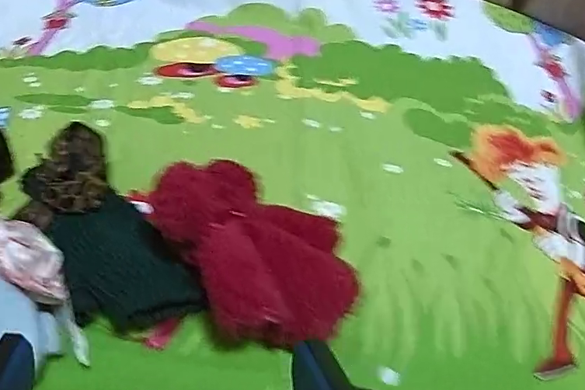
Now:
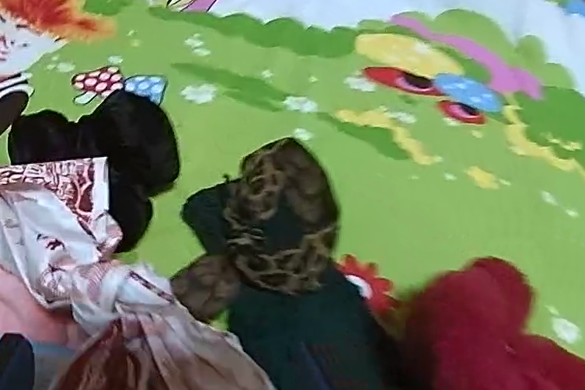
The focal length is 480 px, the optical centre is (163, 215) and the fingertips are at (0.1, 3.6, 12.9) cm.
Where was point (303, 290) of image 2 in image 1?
[88, 207]
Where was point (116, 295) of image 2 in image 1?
out of view
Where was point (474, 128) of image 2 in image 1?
[244, 90]
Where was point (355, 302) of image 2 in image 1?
[131, 213]
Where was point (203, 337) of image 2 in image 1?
[13, 228]
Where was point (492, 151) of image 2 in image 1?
[259, 102]
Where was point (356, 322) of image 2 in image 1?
[130, 223]
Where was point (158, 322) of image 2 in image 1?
out of view
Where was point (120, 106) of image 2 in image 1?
out of view
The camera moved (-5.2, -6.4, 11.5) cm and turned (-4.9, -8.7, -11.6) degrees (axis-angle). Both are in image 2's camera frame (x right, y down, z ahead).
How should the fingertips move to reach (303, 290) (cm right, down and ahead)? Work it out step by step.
Same point in image 1: (88, 207)
Lens distortion: small
With the camera's turn undone = (88, 207) rotated by (4.9, 8.7, 11.6) degrees = (168, 159)
Parallax in x = 168 - 303 = -135 px
Pixels from centre = 168 - 163 = 5 px
Depth = (focal length * move right - pixels from centre * move ahead) / parallax = (480 * (-5.2) - 5 * 11.5) / (-135) = (-2496 - 57.5) / (-135) = -2553.5 / (-135) = 18.9 cm
Right of the camera ~ 5.8 cm
Down from the camera ~ 3.1 cm
Offset = (right, down, depth) - fingertips = (5.8, 3.1, 18.9) - (0.1, 3.6, 12.9) = (5.7, -0.5, 6.0) cm
Between the fingers? no
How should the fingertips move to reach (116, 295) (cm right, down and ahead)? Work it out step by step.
Same point in image 1: out of view, so can't triangulate
Depth by eye ~ 13.8 cm
Right of the camera = (x - centre x) * depth / focal length = (116 - 163) * 13.8 / 480 = -1.4 cm
Down from the camera = (y - centre y) * depth / focal length = (295 - 215) * 13.8 / 480 = 2.3 cm
Offset = (right, down, depth) - fingertips = (-1.4, 2.3, 13.8) - (0.1, 3.6, 12.9) = (-1.5, -1.3, 0.9) cm
Between the fingers? maybe
